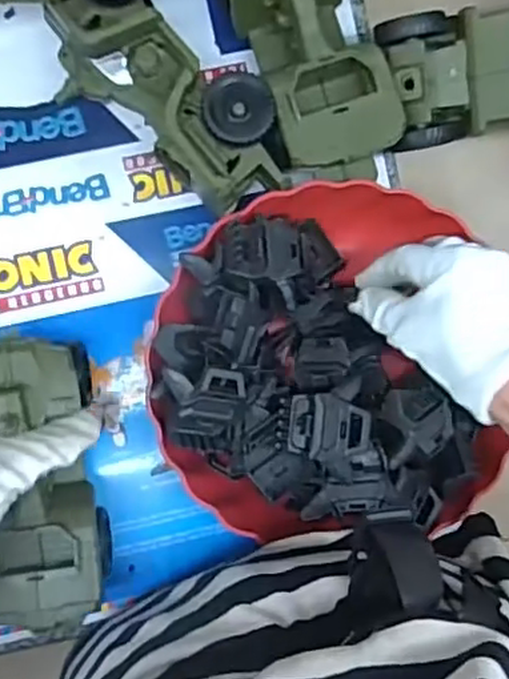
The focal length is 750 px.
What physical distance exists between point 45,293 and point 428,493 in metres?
0.295

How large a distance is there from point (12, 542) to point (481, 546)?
0.290 meters

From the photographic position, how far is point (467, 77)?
0.477 m

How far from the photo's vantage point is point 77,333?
53.2 centimetres

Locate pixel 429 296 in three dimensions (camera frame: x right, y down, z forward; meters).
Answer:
(0.096, -0.023, 0.412)

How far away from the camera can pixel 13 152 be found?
0.526 m

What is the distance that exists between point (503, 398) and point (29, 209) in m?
0.339

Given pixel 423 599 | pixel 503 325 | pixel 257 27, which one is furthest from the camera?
pixel 257 27

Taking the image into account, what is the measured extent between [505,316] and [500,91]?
157 mm

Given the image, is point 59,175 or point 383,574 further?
point 59,175

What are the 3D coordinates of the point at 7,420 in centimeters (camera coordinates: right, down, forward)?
(-14.4, 4.8, 43.5)

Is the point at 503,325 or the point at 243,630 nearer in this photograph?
the point at 243,630

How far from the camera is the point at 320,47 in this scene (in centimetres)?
47.6

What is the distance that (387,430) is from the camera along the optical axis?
0.486 meters

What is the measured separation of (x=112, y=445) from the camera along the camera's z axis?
52.2cm

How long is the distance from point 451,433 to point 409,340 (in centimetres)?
9.8

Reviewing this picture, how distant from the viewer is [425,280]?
419 millimetres

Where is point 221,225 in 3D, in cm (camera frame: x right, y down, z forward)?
(-2.1, -7.2, 48.1)

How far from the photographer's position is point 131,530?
521mm

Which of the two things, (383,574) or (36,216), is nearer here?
(383,574)

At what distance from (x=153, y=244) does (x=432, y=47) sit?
0.736 ft

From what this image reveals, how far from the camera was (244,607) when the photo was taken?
1.218 ft

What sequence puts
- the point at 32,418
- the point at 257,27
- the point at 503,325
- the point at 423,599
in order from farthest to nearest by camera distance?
1. the point at 257,27
2. the point at 32,418
3. the point at 503,325
4. the point at 423,599
